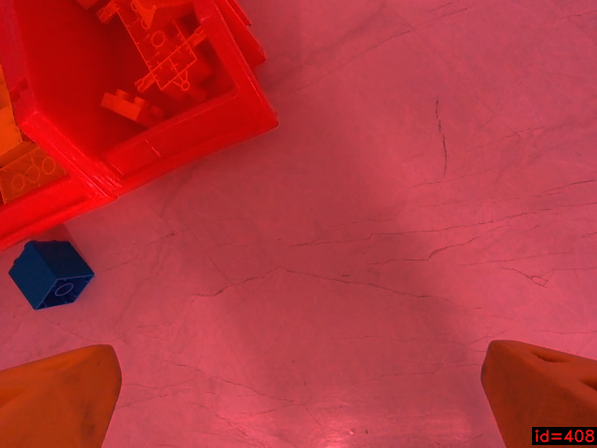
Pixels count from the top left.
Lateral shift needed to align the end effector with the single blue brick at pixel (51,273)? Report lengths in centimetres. left: 17.0 cm
